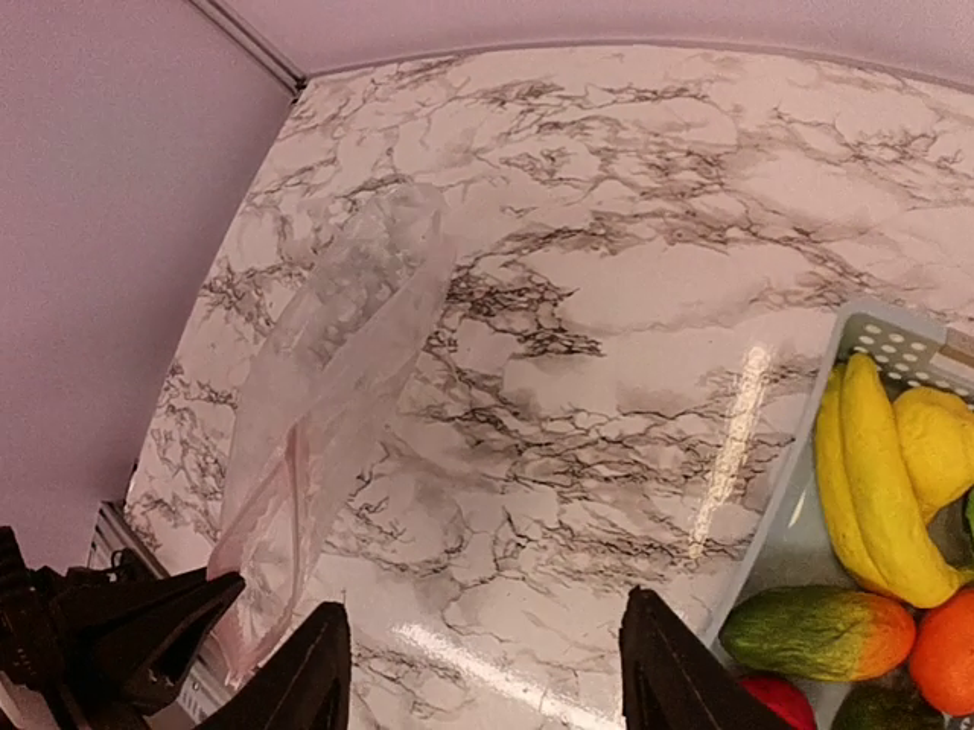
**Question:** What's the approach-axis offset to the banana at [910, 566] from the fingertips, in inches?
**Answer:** about 2.4 in

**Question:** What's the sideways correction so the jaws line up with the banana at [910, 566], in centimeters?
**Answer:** right 22.1 cm

